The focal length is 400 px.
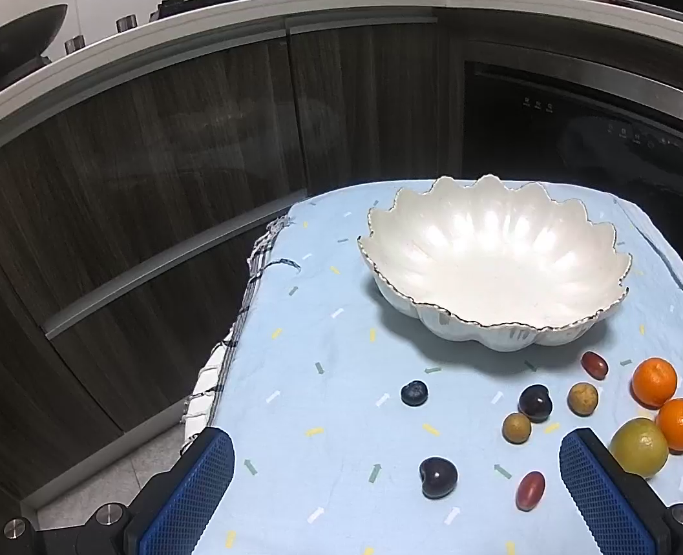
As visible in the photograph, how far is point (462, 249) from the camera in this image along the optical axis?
466mm

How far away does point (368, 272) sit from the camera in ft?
1.49

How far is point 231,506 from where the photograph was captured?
0.25 meters

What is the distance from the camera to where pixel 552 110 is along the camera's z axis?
63.5 centimetres

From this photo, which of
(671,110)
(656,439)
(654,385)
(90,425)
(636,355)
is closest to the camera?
(656,439)

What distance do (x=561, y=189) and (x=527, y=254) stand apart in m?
0.22

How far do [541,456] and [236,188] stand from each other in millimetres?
632

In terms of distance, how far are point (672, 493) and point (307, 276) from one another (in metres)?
0.43

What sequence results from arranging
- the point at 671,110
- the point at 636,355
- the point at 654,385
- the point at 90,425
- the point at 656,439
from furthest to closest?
the point at 90,425 → the point at 671,110 → the point at 636,355 → the point at 654,385 → the point at 656,439

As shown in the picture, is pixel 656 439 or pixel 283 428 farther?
pixel 283 428

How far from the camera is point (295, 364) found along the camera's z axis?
362mm

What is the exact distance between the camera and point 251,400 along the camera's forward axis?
33.2 centimetres

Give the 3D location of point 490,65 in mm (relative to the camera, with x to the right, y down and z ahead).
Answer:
(293, -456, 709)

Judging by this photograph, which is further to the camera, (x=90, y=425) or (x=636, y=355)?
(x=90, y=425)

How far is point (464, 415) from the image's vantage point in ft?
0.96

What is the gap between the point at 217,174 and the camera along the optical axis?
2.153ft

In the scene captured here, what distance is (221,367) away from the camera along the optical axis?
0.37 meters

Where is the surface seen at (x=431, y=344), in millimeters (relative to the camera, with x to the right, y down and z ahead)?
(85, 62, 362)

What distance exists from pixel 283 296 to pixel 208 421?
0.545 ft

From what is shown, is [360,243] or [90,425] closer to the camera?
[360,243]

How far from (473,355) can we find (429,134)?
672 mm

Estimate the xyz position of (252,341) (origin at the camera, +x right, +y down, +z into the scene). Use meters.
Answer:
(-0.090, 0.062, 0.386)

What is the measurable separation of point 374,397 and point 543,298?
0.21 metres
